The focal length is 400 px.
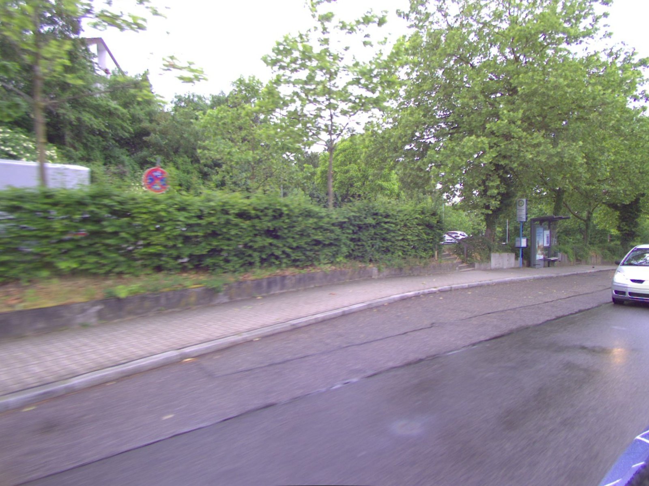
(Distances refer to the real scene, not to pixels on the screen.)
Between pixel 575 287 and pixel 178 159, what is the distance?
102ft

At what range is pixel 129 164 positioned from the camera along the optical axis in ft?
111

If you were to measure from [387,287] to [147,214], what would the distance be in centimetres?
627

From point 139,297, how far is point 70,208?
1.81 metres

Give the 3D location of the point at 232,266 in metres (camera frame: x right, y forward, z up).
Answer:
(-2.04, 8.97, -0.50)

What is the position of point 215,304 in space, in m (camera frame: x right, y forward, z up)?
(-2.12, 7.86, -1.15)

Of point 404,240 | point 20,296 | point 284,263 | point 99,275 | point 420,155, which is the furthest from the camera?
point 420,155

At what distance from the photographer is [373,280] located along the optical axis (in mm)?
11925

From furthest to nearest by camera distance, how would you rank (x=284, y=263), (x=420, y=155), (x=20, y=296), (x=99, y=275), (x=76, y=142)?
(x=76, y=142) > (x=420, y=155) > (x=284, y=263) > (x=99, y=275) > (x=20, y=296)

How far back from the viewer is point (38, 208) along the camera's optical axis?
21.0 feet

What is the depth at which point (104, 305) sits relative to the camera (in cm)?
630

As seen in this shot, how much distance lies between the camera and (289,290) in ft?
31.3

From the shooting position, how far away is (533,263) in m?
22.1

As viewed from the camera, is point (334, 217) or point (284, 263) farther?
point (334, 217)

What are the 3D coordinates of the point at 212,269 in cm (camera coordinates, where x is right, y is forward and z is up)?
(-245, 884, -55)

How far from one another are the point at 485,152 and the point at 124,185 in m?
13.1

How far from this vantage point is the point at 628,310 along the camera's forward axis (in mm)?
8783

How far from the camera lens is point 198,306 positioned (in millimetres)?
7595

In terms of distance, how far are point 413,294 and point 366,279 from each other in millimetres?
2018

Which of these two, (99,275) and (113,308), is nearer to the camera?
(113,308)

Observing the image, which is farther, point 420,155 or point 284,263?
point 420,155

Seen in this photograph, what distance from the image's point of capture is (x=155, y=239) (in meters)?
7.63

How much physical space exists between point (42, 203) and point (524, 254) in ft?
74.2
